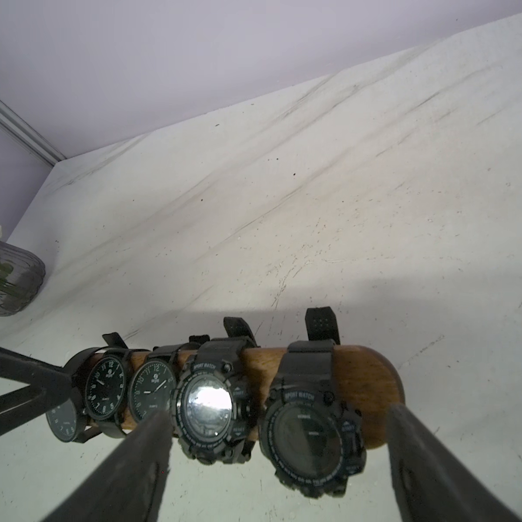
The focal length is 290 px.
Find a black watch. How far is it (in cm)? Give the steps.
Position in the image: (310, 426)
Opposite edges: (260, 426), (360, 413)
Span in pixels = √((360 - 260)² + (426 - 413)²) = 101 px
Real span ≈ 5.0 cm
Depth = focal length · real span / span in pixels = 290 · 5.0 / 101 = 14.4 cm
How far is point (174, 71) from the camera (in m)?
0.515
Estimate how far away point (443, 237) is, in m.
0.266
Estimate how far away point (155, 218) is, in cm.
44.5
